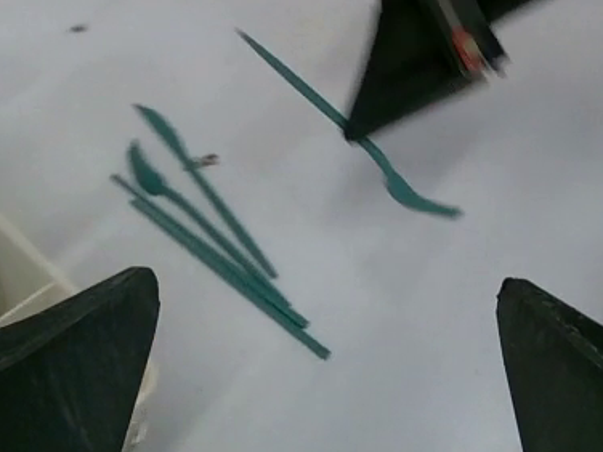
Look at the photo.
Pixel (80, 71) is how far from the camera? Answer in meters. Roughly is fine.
about 0.54 m

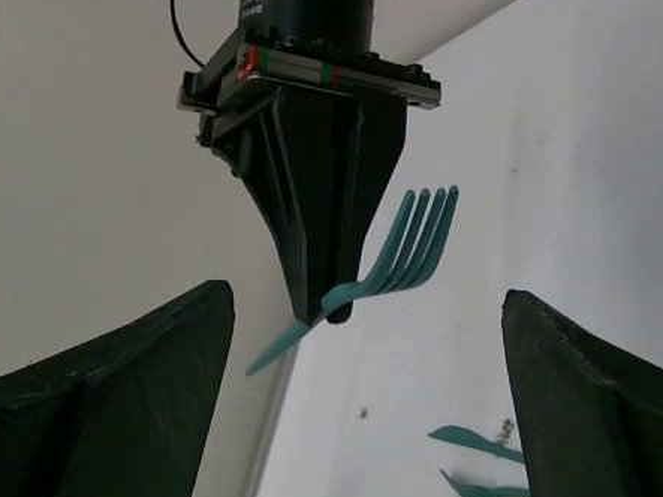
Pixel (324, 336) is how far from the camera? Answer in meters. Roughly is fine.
about 0.69 m

